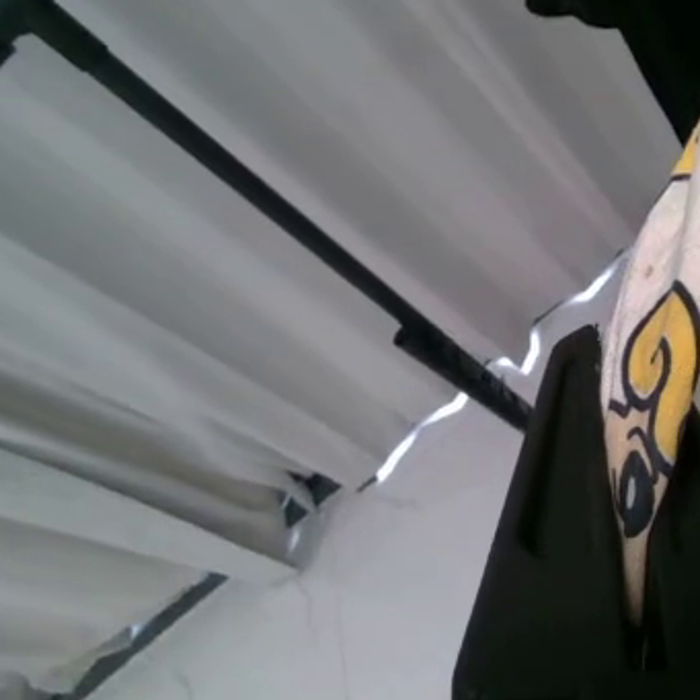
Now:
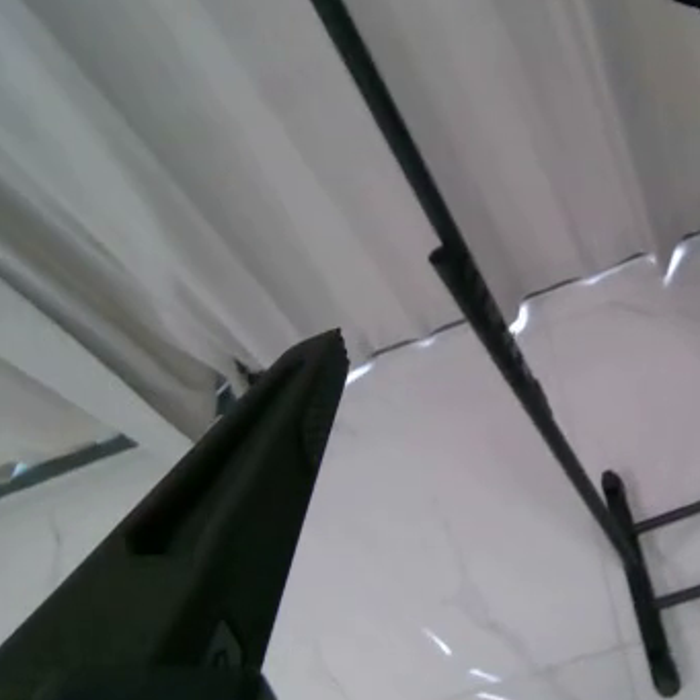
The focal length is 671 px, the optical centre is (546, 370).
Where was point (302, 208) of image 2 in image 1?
[296, 315]
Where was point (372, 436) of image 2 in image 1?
[431, 500]
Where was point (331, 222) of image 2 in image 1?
[326, 319]
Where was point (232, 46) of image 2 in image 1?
[182, 196]
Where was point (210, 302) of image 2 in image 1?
[245, 428]
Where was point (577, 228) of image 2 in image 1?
[555, 244]
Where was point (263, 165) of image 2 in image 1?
[247, 289]
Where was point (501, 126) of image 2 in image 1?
[448, 177]
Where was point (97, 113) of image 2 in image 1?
[88, 297]
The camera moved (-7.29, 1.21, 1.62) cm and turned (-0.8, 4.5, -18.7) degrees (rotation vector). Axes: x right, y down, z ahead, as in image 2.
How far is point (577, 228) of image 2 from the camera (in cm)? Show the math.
Same point in image 1: (555, 244)
Lens distortion: small
Corrected for the turn = (555, 244) rotated by (0.8, -4.5, 18.7) degrees = (545, 236)
Parallax in x = 545 − 577 = -32 px
Pixels from centre = 545 − 546 = -1 px
Depth = (focal length × move right − pixels from centre × move ahead) ÷ parallax = (671 × (-7.29) − (-1) × 1.62) ÷ (-32) = (-4891.59 − (-1.62)) ÷ (-32) = -4889.97 ÷ (-32) = 152.8 cm
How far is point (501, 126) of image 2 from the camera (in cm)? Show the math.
Same point in image 1: (448, 177)
Lens distortion: small
Corrected for the turn = (448, 177) rotated by (0.8, -4.5, 18.7) degrees = (464, 135)
Parallax in x = 464 − 501 = -37 px
Pixels from centre = 464 − 546 = -82 px
Depth = (focal length × move right − pixels from centre × move ahead) ÷ parallax = (671 × (-7.29) − (-82) × 1.62) ÷ (-37) = (-4891.59 − (-132.84)) ÷ (-37) = -4758.75 ÷ (-37) = 128.6 cm
